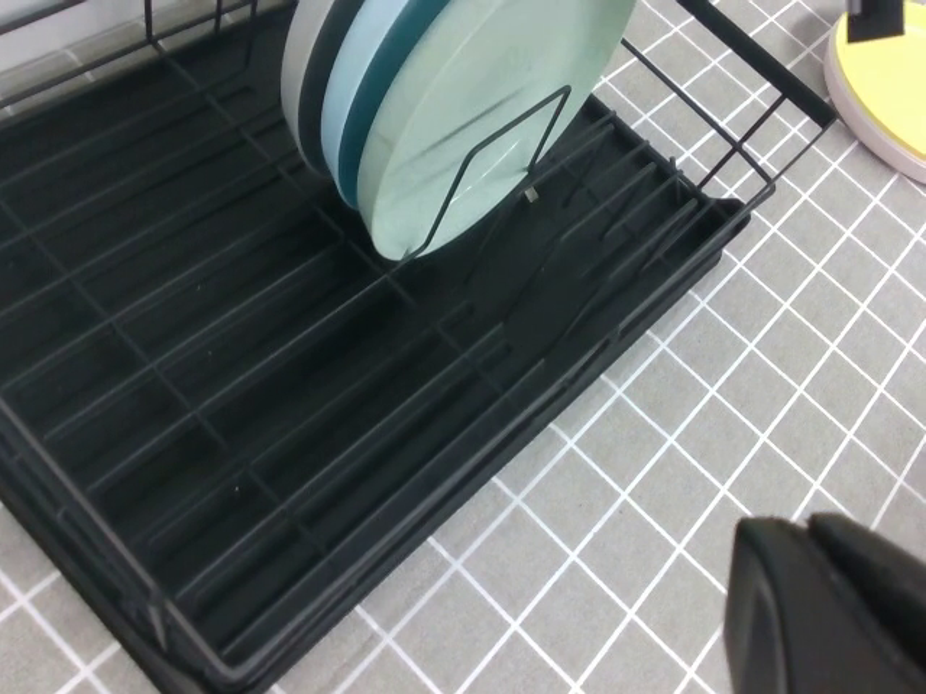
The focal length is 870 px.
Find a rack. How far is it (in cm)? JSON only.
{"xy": [252, 405], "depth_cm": 42.9}
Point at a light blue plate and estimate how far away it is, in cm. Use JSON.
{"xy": [362, 78], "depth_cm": 35.8}
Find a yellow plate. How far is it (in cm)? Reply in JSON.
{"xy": [883, 71], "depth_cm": 70.4}
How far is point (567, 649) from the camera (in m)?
0.427
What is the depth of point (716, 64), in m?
0.681
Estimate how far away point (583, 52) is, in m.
0.450
